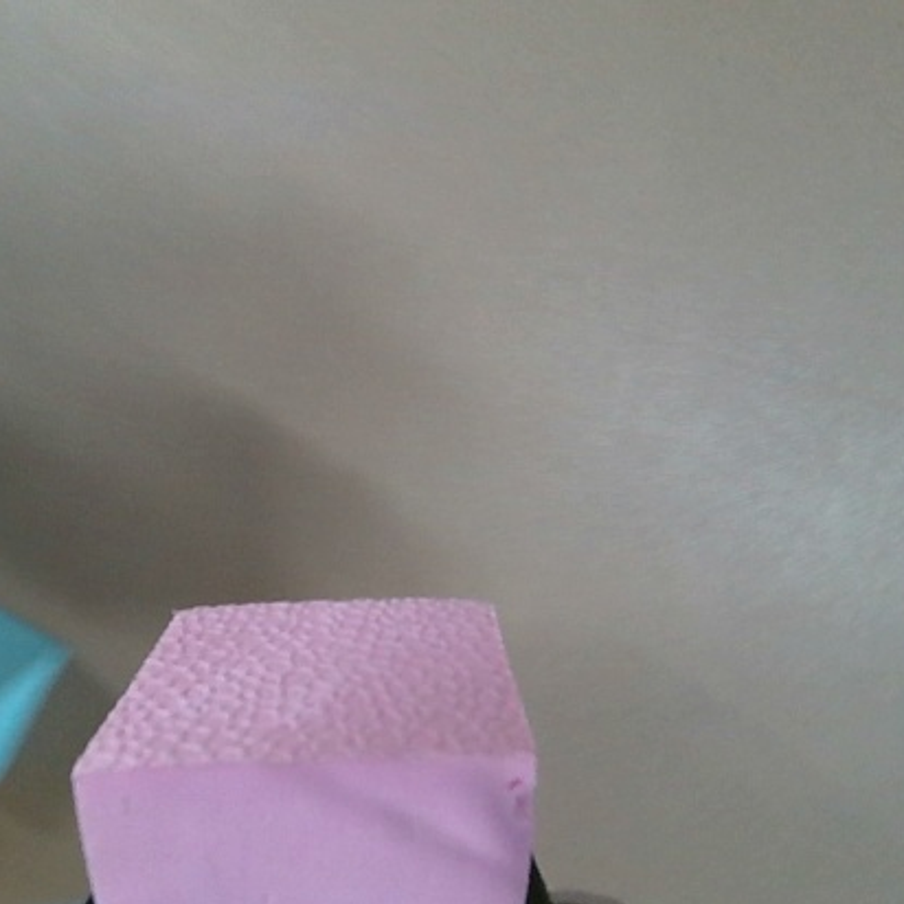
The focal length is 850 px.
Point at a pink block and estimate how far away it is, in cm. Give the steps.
Pixel: (303, 791)
Opposite edges: (80, 826), (532, 826)
Apparent size = 532 - 80 = 452 px
True size ≈ 5.9 cm
Depth = focal length · true size / apparent size = 850 · 5.9 / 452 = 11.1 cm
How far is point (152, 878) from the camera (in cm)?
11.1
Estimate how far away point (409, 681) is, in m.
0.129
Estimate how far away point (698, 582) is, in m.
0.266
